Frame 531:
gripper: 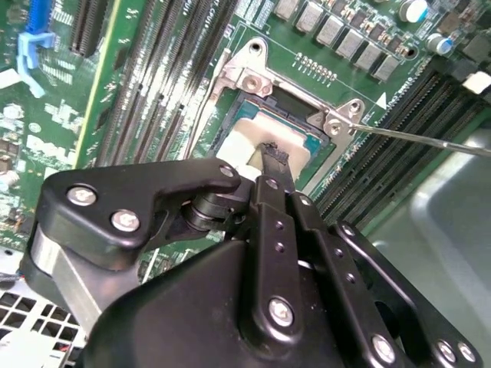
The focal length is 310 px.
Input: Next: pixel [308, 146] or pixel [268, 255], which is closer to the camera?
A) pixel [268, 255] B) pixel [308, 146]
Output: A) pixel [268, 255]
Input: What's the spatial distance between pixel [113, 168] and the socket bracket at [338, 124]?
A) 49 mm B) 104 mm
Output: B) 104 mm
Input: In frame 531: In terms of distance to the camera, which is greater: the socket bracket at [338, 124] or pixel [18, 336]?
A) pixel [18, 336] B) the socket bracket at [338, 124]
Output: A) pixel [18, 336]
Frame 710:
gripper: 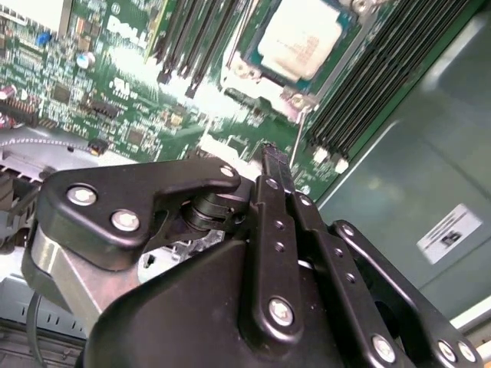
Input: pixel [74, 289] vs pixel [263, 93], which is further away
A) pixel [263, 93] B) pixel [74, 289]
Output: A) pixel [263, 93]
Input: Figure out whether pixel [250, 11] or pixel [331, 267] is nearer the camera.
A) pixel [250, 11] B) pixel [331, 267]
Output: B) pixel [331, 267]
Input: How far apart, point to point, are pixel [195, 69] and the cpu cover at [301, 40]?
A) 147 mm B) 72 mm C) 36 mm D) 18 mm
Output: B) 72 mm
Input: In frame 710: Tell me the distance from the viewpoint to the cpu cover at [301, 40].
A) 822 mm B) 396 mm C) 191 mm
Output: C) 191 mm
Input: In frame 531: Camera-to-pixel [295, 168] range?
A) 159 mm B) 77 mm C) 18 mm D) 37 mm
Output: A) 159 mm
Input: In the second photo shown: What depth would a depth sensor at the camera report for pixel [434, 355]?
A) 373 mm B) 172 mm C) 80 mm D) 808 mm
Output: C) 80 mm
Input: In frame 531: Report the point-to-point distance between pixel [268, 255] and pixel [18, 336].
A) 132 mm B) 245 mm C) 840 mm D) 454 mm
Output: B) 245 mm
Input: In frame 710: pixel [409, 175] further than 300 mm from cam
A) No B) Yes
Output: A) No
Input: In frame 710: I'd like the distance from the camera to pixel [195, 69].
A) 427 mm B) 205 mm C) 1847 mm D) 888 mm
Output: B) 205 mm
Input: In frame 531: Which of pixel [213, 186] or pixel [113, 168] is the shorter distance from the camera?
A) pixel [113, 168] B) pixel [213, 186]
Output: A) pixel [113, 168]
